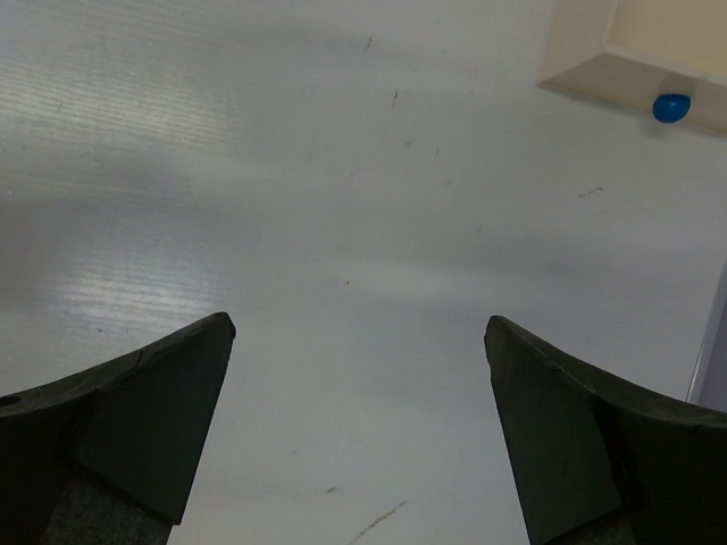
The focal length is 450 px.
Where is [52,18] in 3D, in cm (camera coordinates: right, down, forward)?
(-18.3, -14.4, 25.4)

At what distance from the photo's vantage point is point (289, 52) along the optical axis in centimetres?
27.1

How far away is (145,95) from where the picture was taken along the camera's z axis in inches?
10.49

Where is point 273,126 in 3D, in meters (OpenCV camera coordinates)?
(-0.062, -0.090, 0.278)

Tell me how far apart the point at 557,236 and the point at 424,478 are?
0.20 metres

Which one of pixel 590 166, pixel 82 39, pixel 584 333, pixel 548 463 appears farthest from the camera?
pixel 584 333

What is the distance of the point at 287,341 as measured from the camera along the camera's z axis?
0.30m

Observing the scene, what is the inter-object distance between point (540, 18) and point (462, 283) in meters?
0.18

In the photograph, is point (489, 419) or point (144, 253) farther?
point (489, 419)

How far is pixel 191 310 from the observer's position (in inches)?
11.52

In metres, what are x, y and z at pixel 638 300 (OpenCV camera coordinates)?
(0.198, 0.022, 0.330)

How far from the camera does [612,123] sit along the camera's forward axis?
303 mm

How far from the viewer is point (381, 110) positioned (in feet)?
0.93

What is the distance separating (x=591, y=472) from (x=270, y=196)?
0.25 metres

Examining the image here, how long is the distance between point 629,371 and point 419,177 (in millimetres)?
222

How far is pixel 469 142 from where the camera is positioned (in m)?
0.29

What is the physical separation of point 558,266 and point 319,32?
0.22 metres

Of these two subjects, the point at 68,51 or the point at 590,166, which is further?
the point at 590,166

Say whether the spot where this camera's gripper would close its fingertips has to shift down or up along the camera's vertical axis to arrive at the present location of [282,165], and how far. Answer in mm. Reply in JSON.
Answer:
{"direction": "up", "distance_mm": 85}

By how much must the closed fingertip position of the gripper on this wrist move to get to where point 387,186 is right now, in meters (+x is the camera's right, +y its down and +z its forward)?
(0.015, -0.073, 0.144)

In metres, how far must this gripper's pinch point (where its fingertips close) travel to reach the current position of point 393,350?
0.17

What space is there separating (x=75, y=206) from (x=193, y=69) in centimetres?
11.1

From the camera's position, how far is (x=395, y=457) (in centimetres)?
33.0

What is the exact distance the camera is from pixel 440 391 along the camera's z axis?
324 mm

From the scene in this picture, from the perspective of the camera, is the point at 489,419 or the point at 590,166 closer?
the point at 590,166

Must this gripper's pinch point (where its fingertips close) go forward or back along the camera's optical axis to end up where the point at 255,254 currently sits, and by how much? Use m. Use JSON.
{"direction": "forward", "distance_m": 0.142}

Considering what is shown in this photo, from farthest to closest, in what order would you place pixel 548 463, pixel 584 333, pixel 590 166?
pixel 584 333 > pixel 590 166 > pixel 548 463
